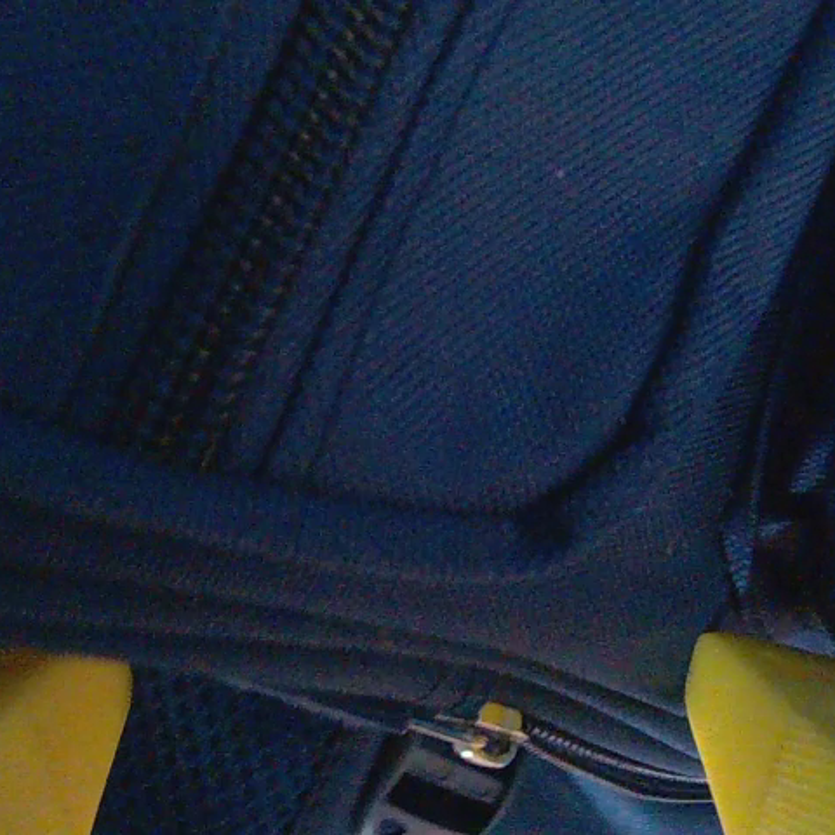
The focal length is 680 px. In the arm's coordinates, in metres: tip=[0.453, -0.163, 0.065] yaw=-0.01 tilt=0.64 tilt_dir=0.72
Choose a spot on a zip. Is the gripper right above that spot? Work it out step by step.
Zip: pixel (260, 227)
Where the gripper would land: (407, 665)
Error right in the picture ≈ -0.025 m
Error up in the picture ≈ 0.055 m
Picture right, in the arm's axes = (cos(yaw), sin(yaw)) = (cos(-0.01), sin(-0.01)) = (1.000, -0.010)
Picture up, in the arm's axes = (-sin(yaw), cos(yaw)) = (0.010, 1.000)
Move = error right × picture right + error up × picture up = -0.025 × (1.000, -0.010) + 0.055 × (0.010, 1.000) = (-0.024, 0.055) m
New position = tip + move = (0.453, -0.163) + (-0.024, 0.055) = (0.429, -0.108) m
Distance to move = √((-0.024)² + 0.055²) = 0.060 m
Lined up (within 0.02 m)? 0.060 ≥ 0.02, so no
